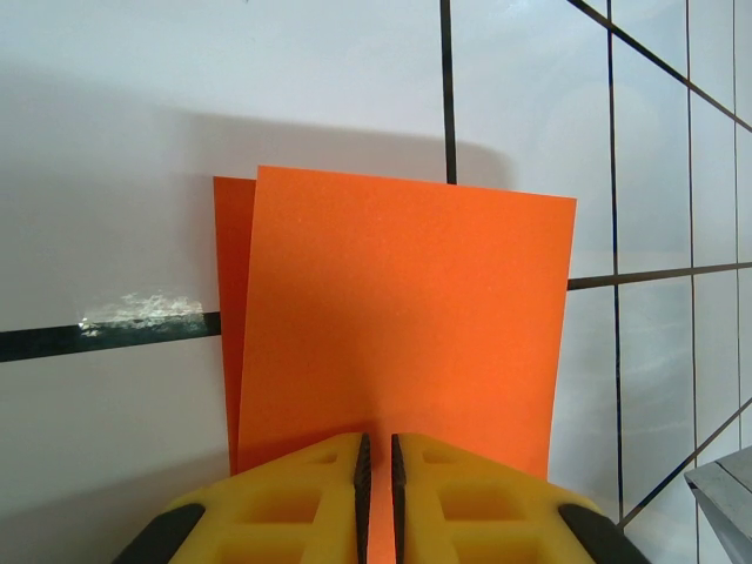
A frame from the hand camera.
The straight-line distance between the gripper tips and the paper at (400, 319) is three centimetres.
